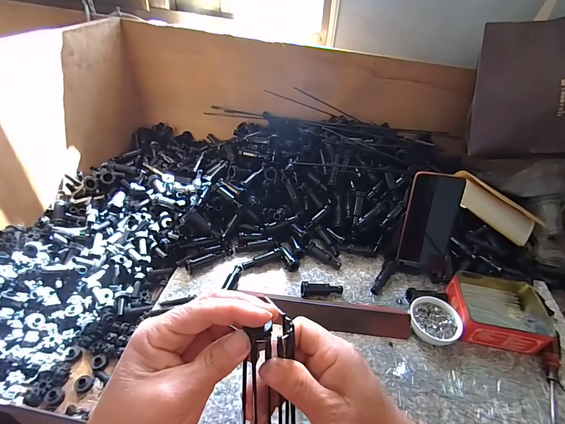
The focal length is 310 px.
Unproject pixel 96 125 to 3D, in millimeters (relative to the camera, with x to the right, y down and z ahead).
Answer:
(-378, -176, 662)

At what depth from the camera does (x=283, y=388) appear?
193mm

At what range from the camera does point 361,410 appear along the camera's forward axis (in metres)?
0.20

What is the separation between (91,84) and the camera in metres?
0.63

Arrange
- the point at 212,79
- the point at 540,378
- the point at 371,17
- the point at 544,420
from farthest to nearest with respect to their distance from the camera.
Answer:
1. the point at 212,79
2. the point at 371,17
3. the point at 540,378
4. the point at 544,420

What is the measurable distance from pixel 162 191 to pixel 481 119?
1.937ft

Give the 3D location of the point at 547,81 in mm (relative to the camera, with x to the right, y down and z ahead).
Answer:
(443, -217, 509)

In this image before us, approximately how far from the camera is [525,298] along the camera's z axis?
48.4cm

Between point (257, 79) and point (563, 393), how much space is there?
2.435 feet

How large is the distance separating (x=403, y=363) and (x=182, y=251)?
1.254ft

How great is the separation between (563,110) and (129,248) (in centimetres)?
75.4

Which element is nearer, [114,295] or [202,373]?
[202,373]

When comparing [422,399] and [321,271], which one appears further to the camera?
[321,271]

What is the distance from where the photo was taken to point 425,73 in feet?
2.04

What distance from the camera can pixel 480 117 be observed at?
55.0 centimetres

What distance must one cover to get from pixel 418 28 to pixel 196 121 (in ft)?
1.73

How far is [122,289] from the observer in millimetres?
483

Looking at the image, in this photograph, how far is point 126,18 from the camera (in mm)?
679

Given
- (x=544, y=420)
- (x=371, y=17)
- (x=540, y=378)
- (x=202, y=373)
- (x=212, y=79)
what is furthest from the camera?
(x=212, y=79)

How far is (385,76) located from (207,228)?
46.4cm

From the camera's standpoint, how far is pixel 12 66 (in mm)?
508

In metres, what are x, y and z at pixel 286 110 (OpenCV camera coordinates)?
(0.009, -0.225, 0.708)

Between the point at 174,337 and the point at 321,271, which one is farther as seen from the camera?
the point at 321,271
